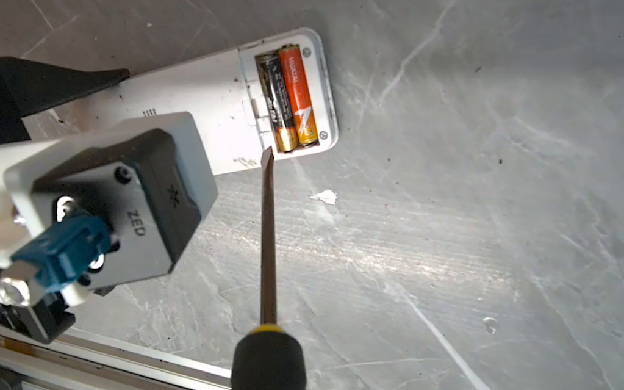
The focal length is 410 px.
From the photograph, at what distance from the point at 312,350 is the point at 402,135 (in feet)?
0.430

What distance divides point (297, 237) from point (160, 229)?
136 millimetres

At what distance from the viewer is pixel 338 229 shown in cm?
22.4

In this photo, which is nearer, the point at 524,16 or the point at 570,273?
the point at 524,16

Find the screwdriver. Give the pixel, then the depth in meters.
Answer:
(268, 231), 0.142 meters

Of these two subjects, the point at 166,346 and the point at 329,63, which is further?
the point at 166,346

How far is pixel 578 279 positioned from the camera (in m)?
0.206

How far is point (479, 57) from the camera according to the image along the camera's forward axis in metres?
0.187

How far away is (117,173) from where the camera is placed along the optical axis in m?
0.091

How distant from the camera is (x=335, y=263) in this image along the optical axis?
0.230 meters

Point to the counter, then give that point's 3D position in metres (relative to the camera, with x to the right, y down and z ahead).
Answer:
[582, 155], at (0.114, -0.016, 0.190)

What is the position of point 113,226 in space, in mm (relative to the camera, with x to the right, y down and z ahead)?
(-49, 7, 96)

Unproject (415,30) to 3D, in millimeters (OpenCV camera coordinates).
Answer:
(45, -68, 188)

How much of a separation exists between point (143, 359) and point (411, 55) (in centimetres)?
25.6

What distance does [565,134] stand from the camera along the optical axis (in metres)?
0.189

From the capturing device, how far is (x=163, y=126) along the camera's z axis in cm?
11.3

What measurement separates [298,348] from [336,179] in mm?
127

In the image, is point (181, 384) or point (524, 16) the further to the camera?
point (181, 384)

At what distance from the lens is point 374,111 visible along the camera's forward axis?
0.202m
